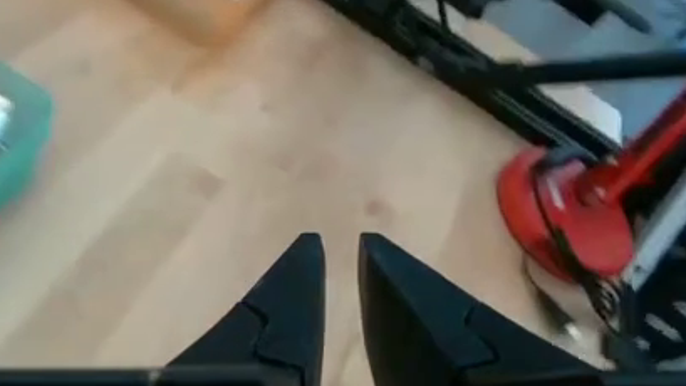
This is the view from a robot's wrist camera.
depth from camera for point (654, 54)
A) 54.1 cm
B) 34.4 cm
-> A)
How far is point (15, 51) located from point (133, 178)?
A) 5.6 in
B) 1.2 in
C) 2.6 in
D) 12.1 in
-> A)
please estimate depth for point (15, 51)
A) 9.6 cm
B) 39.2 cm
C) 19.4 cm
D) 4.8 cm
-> B)
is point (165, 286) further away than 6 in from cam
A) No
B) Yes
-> B)
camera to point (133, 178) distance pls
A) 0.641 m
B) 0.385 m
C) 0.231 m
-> B)
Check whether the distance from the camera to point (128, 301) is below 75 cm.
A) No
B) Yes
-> B)
